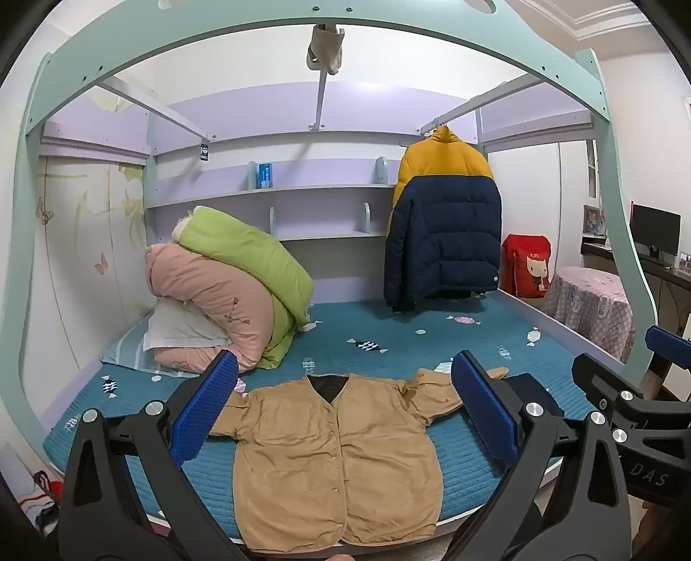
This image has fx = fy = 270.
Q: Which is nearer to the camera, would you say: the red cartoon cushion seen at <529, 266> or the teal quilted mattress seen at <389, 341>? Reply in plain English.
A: I'd say the teal quilted mattress.
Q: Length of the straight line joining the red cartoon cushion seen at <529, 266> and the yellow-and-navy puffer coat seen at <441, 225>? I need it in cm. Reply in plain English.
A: Approximately 85.1 cm.
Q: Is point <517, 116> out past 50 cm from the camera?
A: Yes
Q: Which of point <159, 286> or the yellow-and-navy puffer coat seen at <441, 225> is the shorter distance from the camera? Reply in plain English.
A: Point <159, 286> is closest.
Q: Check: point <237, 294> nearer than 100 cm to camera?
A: Yes
